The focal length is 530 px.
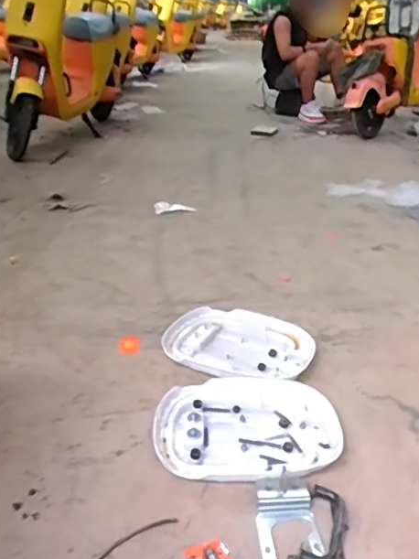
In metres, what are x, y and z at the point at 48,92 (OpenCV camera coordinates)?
(-0.744, -0.859, 2.471)

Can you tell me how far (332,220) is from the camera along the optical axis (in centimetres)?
203.6

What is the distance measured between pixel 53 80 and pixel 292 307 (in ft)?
5.924

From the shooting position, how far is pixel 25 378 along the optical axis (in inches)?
45.07

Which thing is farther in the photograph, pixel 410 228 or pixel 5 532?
pixel 410 228

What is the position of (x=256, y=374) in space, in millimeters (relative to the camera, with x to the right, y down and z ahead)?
(108, 218, 1207)

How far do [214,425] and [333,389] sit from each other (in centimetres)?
30.9

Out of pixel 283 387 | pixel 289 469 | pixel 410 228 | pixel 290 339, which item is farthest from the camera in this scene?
pixel 410 228

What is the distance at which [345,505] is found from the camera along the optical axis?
2.927 ft

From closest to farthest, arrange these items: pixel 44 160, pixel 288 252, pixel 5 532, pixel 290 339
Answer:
pixel 5 532, pixel 290 339, pixel 288 252, pixel 44 160

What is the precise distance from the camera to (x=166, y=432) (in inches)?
40.21

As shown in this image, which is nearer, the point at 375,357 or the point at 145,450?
the point at 145,450

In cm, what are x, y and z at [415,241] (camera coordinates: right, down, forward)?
(74.8, -13.5, 191.9)

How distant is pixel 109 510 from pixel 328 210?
155.5 centimetres

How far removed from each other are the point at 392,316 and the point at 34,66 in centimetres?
195.1

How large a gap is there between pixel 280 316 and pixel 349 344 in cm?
19.6

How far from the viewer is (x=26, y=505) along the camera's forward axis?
0.866 m

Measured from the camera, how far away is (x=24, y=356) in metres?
1.220

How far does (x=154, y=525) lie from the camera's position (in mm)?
857

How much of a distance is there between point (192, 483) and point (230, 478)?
70mm

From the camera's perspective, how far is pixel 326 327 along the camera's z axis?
56.56 inches

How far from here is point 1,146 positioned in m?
2.495

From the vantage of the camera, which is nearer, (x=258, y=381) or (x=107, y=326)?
(x=258, y=381)
